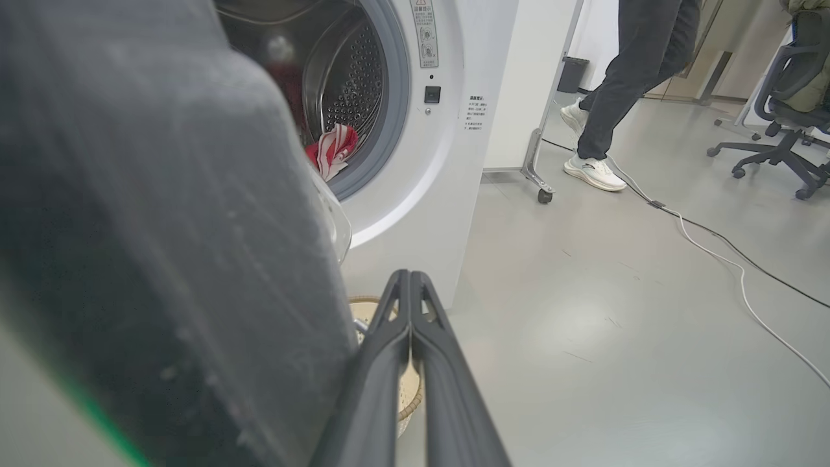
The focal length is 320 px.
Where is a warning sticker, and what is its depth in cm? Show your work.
Position in the image: (476, 106)
Endpoints: (473, 129), (479, 95)
Size in pixels = sqrt((479 - 473)**2 + (129 - 95)**2) = 35 px
Real size ~ 4.3 cm
Distance from the camera = focal length * real size / size in pixels = 320 * 4.3 / 35 = 39.3 cm
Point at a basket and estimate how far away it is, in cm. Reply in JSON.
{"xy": [364, 303], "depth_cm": 51.3}
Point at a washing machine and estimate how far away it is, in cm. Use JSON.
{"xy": [384, 67], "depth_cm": 36.5}
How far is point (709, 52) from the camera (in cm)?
248.1
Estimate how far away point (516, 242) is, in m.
0.907
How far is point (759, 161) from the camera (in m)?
1.558
